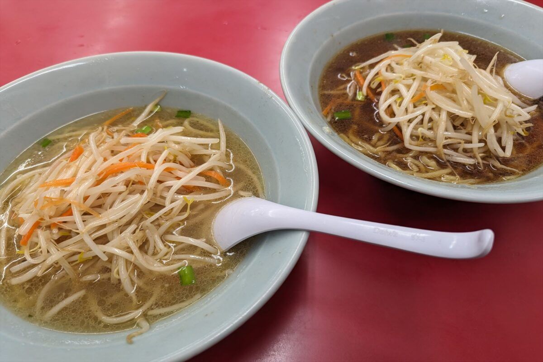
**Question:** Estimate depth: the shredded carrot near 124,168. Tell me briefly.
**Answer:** 0.221 metres.

